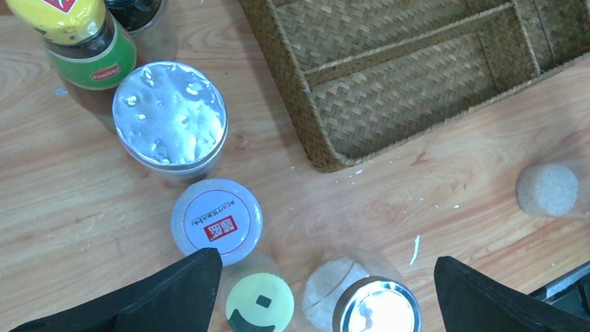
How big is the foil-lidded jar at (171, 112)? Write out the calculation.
True span ≈ 5.8 cm
Endpoints: (154, 170), (185, 65)
Span in the image = sqrt((185 - 154)^2 + (170 - 65)^2) = 109 px
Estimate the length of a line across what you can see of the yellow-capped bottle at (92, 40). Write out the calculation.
True span ≈ 3.8 cm
Endpoints: (55, 67), (118, 23)
Span in the image = sqrt((118 - 55)^2 + (67 - 23)^2) = 77 px
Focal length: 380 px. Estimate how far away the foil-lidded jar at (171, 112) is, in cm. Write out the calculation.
Depth = focal length * true span / span in the image = 380 * 5.8 / 109 = 20.2 cm
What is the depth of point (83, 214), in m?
0.312
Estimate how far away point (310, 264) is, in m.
0.375
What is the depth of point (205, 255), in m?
0.133
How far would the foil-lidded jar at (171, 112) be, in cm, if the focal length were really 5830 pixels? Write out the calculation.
Depth = focal length * true span / span in the image = 5830 * 5.8 / 109 = 310.2 cm
